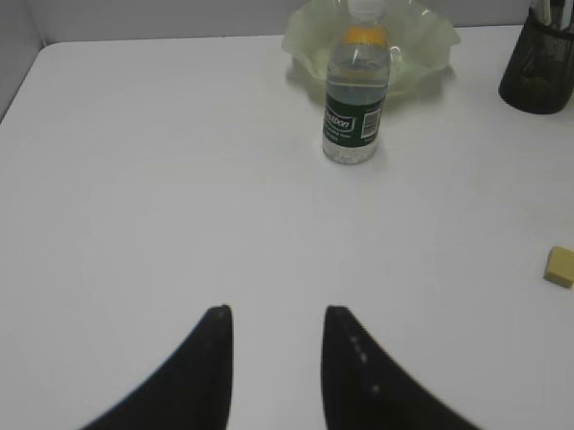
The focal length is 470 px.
Which direction, left or right, must x grow across the image so that the bottle at (358,67) gets a smaller x than the yellow eraser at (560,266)?
Answer: right
If this photo were rotated 360 degrees, which side would the yellow eraser be on, left or right?
Answer: right
